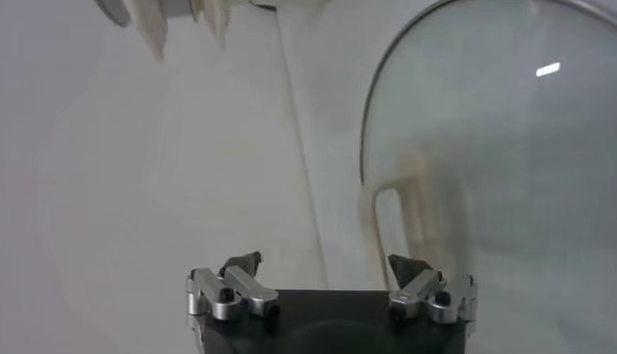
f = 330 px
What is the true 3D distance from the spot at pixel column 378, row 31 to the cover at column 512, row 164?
16.0 cm
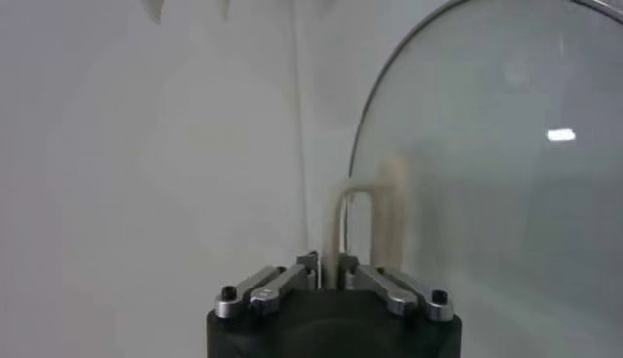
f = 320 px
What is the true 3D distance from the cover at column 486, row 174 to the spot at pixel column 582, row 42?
7.6 cm
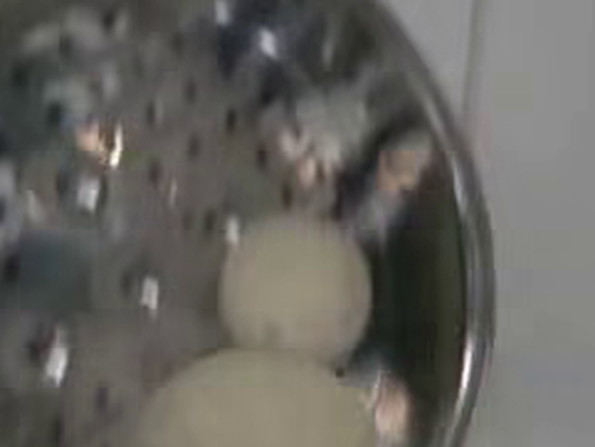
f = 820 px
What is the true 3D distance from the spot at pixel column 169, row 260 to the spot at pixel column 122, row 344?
4.5 cm
